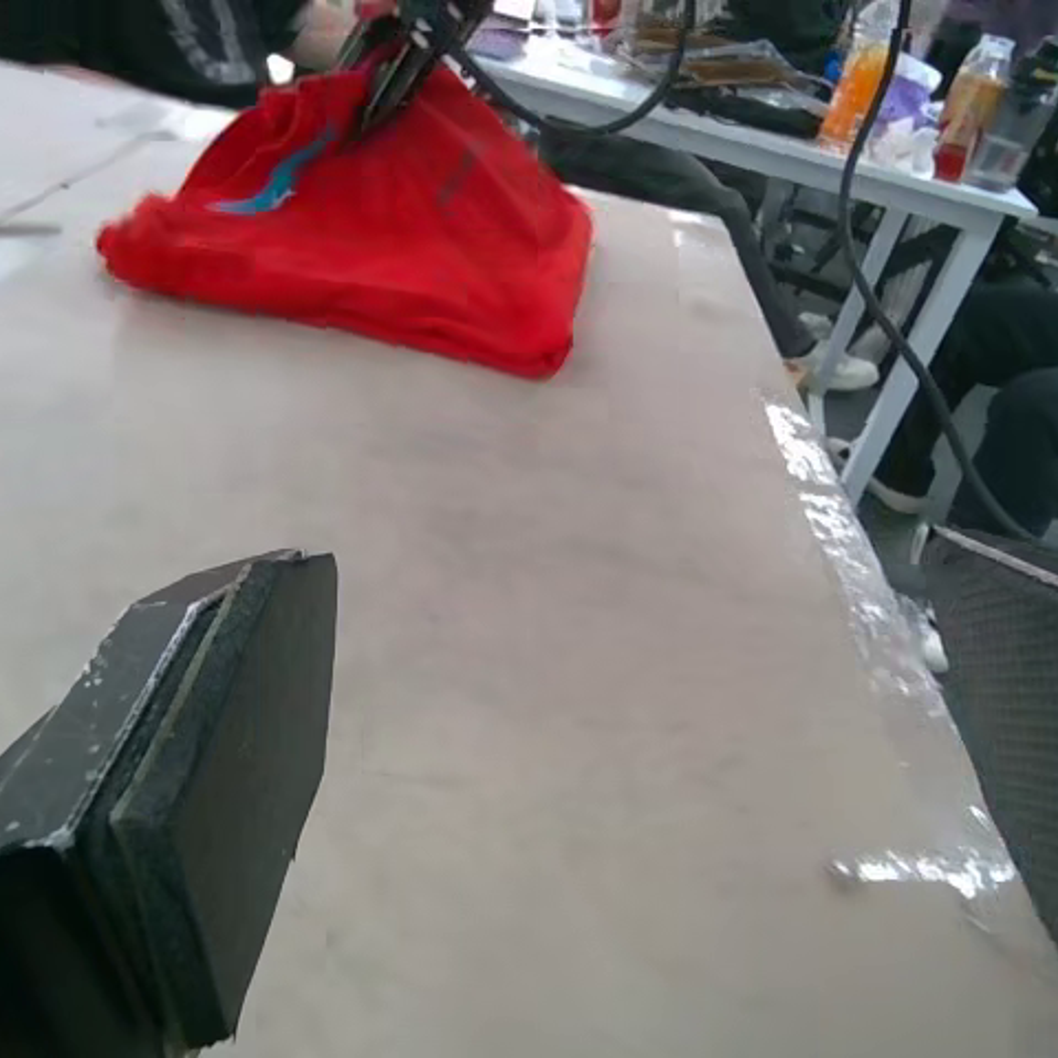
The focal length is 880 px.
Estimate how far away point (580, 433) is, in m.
0.352
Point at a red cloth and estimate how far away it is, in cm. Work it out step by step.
Location: (433, 236)
Opposite edges: (200, 157), (589, 246)
Size in pixels = √((589 − 200)² + (246 − 157)²) = 399 px
Physical size ≈ 19.8 cm
Depth = focal length × physical size ÷ size in pixels = 880 × 19.8 ÷ 399 = 43.7 cm
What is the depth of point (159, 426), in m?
0.293
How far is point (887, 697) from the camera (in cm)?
25.2
